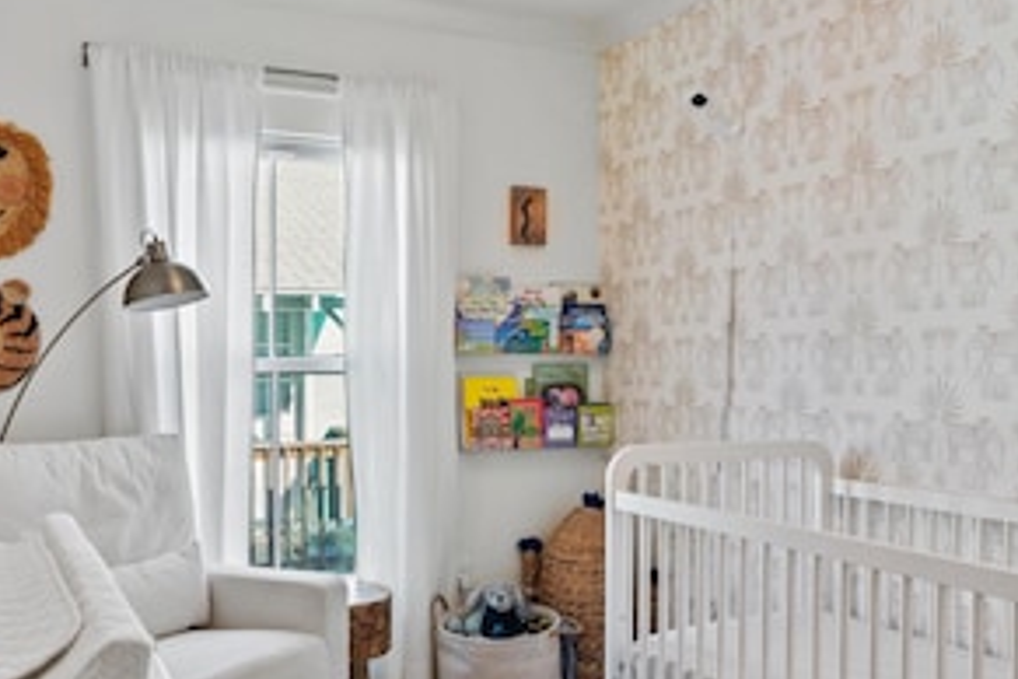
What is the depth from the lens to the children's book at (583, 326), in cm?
391.8
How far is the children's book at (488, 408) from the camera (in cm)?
379.3
